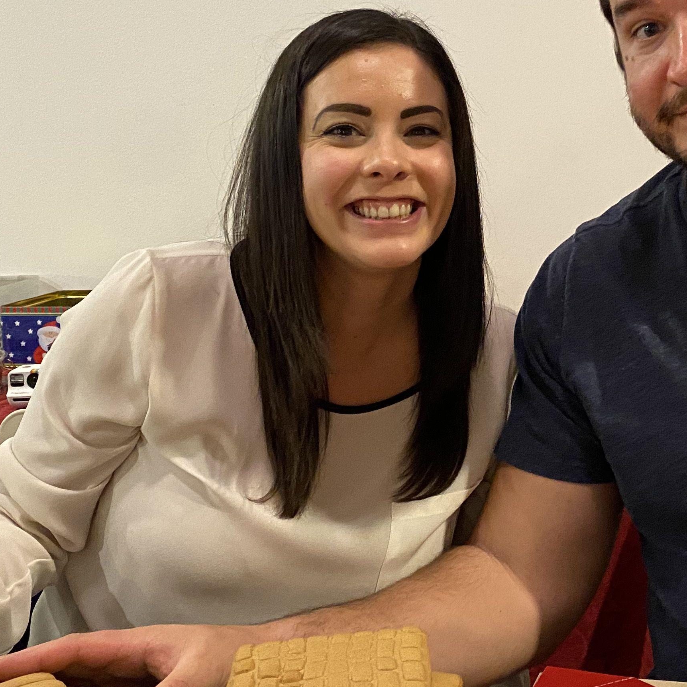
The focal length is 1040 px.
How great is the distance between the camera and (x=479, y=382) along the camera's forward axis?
103 centimetres

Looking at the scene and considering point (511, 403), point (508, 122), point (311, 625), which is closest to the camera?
point (311, 625)

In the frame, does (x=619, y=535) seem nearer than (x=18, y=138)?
Yes

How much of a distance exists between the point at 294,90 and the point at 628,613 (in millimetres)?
669

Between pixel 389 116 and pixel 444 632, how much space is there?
0.45 metres

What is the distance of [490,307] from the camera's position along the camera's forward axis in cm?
105

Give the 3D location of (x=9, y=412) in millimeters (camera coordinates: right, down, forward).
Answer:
(-470, 93, 1609)

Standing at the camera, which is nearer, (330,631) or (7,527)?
(330,631)

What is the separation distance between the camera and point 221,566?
1.06 m

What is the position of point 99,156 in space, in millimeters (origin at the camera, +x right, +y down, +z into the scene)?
(-333, -262, 1495)

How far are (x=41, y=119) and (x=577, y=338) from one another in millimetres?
903

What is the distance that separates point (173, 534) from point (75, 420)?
0.49ft

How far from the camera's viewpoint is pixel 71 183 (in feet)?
5.03

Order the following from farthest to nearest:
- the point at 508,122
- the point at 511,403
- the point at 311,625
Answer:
the point at 508,122, the point at 511,403, the point at 311,625

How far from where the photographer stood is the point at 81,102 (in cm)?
149

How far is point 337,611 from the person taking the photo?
90 centimetres

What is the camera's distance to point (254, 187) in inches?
41.3

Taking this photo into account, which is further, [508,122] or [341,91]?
[508,122]

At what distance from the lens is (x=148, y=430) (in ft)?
3.57

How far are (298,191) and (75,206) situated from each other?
23.9 inches

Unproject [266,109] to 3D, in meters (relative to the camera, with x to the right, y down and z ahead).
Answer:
(-0.07, -0.23, 1.03)

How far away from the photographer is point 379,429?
3.42ft

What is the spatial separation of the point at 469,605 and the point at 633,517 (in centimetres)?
17
